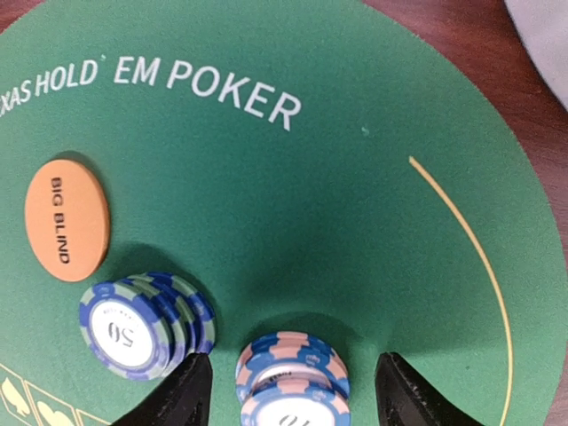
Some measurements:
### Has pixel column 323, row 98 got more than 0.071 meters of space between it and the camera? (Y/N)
Y

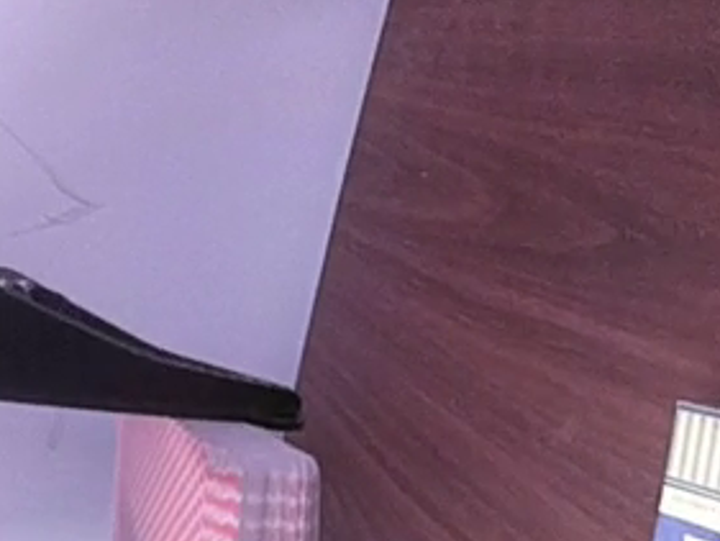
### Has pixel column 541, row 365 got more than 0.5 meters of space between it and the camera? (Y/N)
N

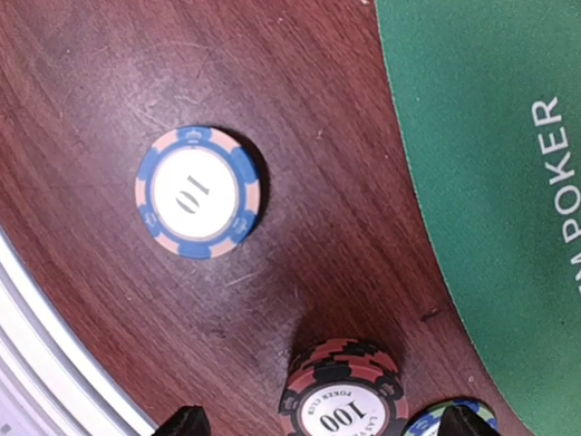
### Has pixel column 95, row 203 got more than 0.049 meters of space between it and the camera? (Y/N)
Y

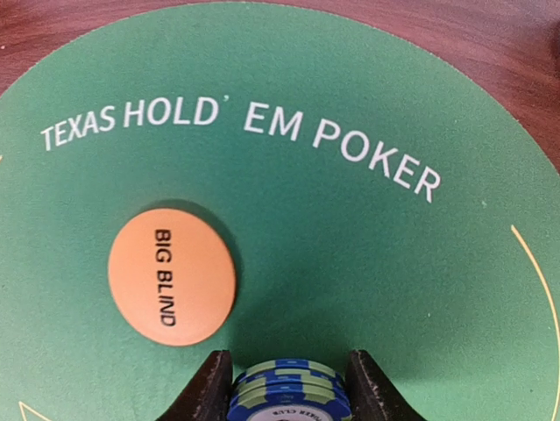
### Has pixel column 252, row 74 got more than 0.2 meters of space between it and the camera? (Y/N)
N

